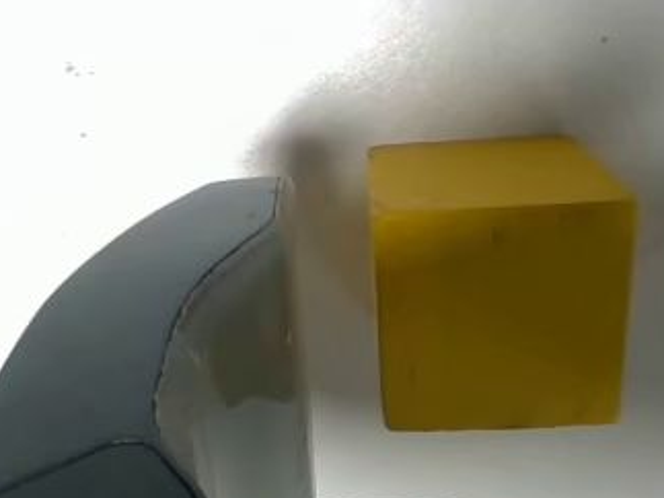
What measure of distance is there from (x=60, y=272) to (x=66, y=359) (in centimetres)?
9.0

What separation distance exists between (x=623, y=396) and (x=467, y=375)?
0.068 m

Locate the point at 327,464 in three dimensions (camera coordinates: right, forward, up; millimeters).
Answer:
(-1, 186, -50)

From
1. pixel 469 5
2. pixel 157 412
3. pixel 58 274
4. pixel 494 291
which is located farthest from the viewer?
pixel 58 274

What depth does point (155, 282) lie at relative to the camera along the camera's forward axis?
0.095 meters

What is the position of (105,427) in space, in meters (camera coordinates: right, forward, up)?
(-0.022, 0.076, -0.017)

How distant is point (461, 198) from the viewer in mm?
120

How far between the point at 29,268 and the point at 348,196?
0.070m

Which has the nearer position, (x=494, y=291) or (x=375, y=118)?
(x=494, y=291)

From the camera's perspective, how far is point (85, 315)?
91mm

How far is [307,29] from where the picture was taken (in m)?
0.149

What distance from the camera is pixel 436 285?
11.9 cm

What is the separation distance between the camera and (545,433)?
181mm

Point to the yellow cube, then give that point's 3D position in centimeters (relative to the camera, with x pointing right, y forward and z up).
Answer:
(498,280), at (2.4, 11.9, -0.5)

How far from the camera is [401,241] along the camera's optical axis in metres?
0.118

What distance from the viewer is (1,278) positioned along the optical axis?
0.558 ft

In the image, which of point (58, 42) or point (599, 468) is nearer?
point (58, 42)

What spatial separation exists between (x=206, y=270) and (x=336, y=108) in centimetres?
6.7
